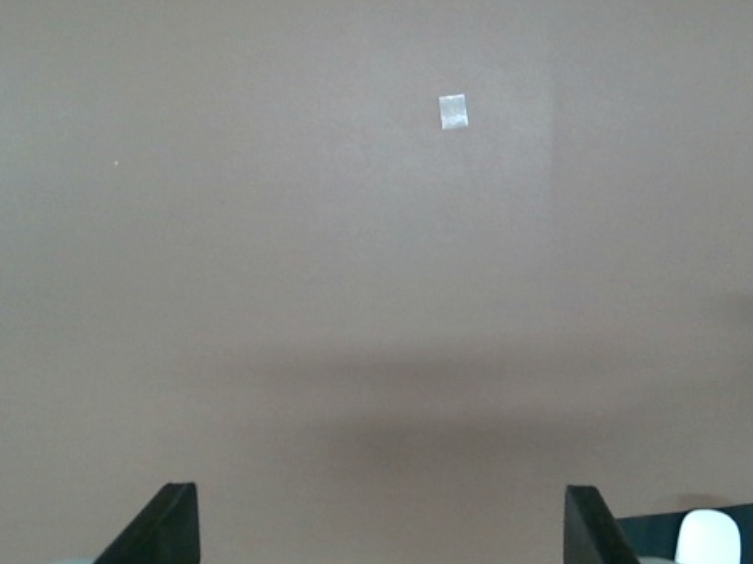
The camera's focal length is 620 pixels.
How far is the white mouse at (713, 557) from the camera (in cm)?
58.1
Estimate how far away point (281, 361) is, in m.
0.60
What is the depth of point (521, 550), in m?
0.61
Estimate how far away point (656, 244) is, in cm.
57.9
